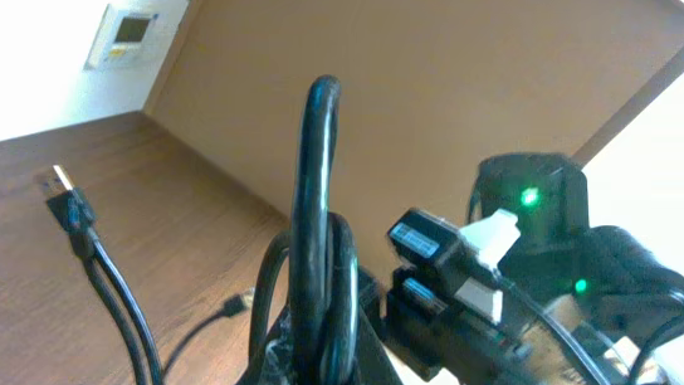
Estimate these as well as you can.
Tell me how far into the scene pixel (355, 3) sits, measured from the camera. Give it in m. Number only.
0.804

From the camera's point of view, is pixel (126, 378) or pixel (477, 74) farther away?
pixel (477, 74)

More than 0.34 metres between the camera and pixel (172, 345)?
yes

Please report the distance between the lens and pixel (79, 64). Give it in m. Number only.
0.690

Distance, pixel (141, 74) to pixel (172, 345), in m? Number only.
0.611

